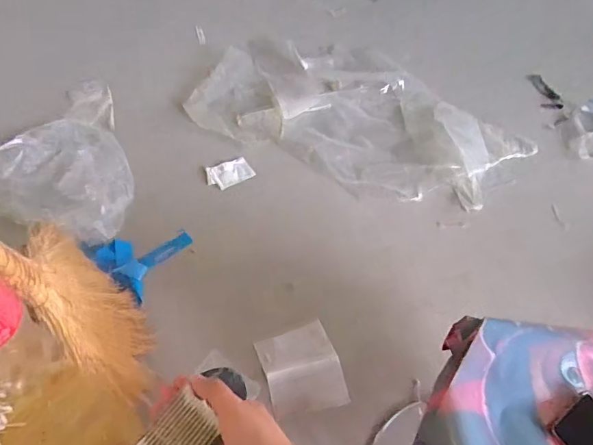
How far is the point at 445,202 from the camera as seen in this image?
1.231 m

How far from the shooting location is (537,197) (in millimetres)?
1181

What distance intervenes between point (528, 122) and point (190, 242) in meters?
1.070

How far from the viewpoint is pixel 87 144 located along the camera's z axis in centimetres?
130.7

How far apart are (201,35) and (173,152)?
57.8cm

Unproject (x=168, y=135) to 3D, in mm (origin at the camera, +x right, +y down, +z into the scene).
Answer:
(-384, -260, 1355)

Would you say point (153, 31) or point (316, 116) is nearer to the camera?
point (316, 116)

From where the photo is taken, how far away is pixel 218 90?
1452mm

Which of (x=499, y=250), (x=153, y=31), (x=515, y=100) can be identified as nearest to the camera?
(x=499, y=250)

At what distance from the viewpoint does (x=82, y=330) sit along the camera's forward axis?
768mm

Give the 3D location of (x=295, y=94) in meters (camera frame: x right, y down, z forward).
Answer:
(-0.003, -0.410, 1.440)

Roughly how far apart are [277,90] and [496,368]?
113.0cm

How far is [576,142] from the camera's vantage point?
1340 mm

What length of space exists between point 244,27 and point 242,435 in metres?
1.584

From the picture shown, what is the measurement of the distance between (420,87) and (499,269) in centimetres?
61.7

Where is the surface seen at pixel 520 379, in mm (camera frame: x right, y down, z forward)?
(270, 189, 543)

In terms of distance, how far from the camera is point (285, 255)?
1.104 m

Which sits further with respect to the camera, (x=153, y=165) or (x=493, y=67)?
(x=493, y=67)

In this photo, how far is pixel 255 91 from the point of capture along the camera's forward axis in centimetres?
145.8

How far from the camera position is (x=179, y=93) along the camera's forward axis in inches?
56.94

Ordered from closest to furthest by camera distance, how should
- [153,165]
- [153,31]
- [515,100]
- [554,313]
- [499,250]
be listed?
[554,313]
[499,250]
[153,165]
[515,100]
[153,31]

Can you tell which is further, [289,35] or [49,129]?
[289,35]

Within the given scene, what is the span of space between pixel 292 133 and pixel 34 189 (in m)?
0.732
